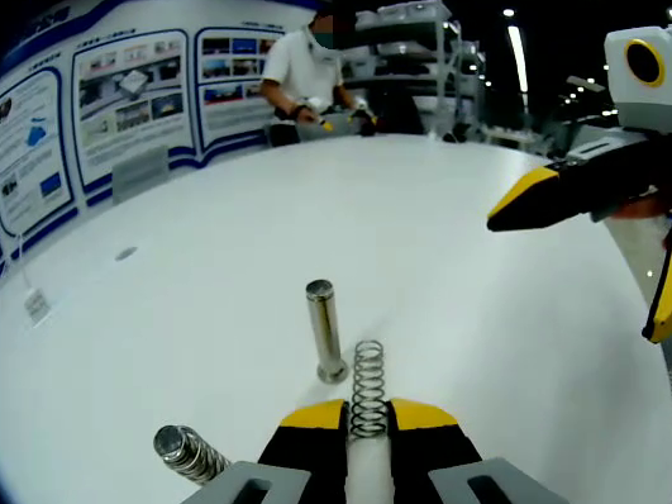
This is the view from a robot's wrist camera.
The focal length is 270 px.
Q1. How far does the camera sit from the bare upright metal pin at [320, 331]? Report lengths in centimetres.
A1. Approximately 11.4 centimetres

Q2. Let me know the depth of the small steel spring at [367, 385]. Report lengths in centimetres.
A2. Approximately 12.4 centimetres

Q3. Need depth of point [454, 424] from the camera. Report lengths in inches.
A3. Approximately 2.7 inches

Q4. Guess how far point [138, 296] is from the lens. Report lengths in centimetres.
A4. Approximately 21.1 centimetres

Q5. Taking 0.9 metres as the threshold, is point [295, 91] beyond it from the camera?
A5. Yes

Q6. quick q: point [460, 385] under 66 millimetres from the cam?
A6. No

